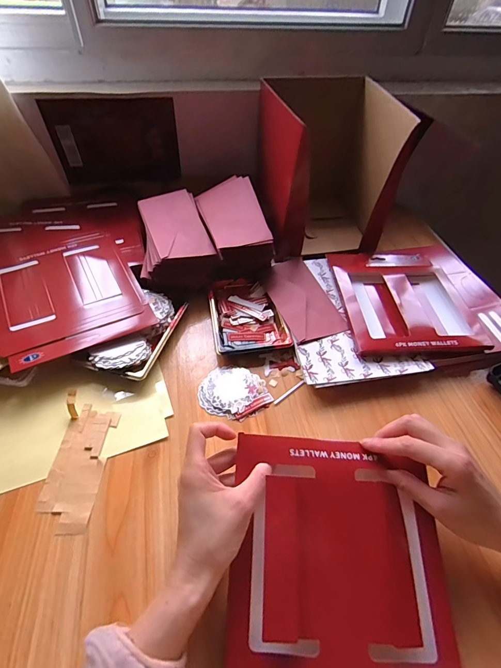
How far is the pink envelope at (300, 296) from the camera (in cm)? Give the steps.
Opposite edges: (280, 262), (324, 337)
Actual size ≈ 14.2 cm
Size in pixels = √((324 - 280)² + (337 - 262)²) = 87 px
Focal length ≈ 350 px
Depth = focal length · actual size / size in pixels = 350 · 14.2 / 87 = 57.1 cm
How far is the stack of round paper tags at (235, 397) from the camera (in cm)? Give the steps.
Opposite edges: (197, 397), (273, 397)
Actual size ≈ 10.3 cm
Size in pixels = 273 - 197 = 76 px
Depth = focal length · actual size / size in pixels = 350 · 10.3 / 76 = 47.4 cm
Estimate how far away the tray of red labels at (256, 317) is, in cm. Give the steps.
Opposite edges: (212, 328), (288, 328)
Actual size ≈ 12.2 cm
Size in pixels = 288 - 212 = 76 px
Depth = focal length · actual size / size in pixels = 350 · 12.2 / 76 = 56.2 cm
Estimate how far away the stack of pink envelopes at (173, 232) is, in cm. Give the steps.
Opposite edges: (179, 190), (179, 287)
Actual size ≈ 17.1 cm
Size in pixels = 287 - 190 = 97 px
Depth = focal length · actual size / size in pixels = 350 · 17.1 / 97 = 61.7 cm
